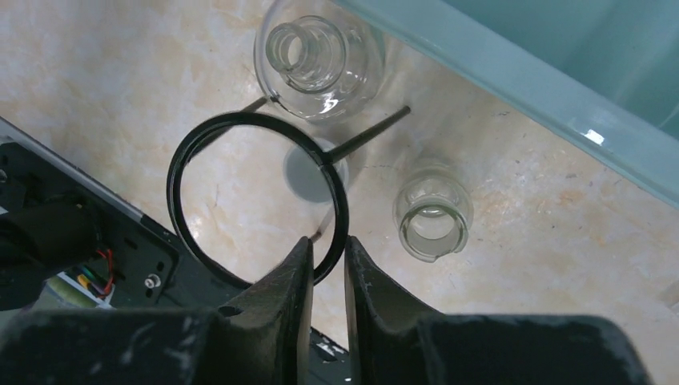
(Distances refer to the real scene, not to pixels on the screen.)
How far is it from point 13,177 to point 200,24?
24.5cm

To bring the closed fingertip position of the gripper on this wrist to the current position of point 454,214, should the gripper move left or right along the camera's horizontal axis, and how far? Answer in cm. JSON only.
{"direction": "right", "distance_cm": 6.0}

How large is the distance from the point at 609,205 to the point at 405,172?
0.134 meters

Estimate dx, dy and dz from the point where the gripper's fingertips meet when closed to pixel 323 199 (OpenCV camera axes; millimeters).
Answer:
(-7, -17, 83)

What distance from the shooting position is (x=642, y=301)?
237mm

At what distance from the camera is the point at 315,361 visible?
0.317 m

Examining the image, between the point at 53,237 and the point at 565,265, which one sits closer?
the point at 565,265

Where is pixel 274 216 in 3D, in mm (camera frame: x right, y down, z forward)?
(-54, 18, 286)

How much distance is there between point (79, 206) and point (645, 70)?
437 millimetres

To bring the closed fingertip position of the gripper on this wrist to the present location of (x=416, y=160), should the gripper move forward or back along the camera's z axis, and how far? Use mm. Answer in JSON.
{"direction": "forward", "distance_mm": 97}

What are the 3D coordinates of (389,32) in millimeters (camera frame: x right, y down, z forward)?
(14, -46, 97)

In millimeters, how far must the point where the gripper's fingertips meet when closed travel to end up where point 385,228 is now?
124

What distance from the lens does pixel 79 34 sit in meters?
0.280

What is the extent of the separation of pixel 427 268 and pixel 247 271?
15.5 cm

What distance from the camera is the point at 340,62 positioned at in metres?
0.209

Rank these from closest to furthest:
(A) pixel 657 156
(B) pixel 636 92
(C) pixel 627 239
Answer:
(A) pixel 657 156
(B) pixel 636 92
(C) pixel 627 239

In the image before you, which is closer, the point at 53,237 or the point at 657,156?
the point at 657,156

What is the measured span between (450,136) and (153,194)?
0.256 metres

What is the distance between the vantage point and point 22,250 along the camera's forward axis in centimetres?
26.1

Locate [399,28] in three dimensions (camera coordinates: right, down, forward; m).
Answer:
(0.016, -0.045, 0.093)

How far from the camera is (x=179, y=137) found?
0.286 m

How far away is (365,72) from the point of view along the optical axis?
237mm

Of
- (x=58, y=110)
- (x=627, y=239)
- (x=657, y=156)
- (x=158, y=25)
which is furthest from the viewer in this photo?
(x=58, y=110)

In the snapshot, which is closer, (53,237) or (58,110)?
(53,237)

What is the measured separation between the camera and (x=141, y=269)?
32.3 cm

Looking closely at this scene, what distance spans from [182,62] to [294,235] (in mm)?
161

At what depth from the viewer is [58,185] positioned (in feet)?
1.062
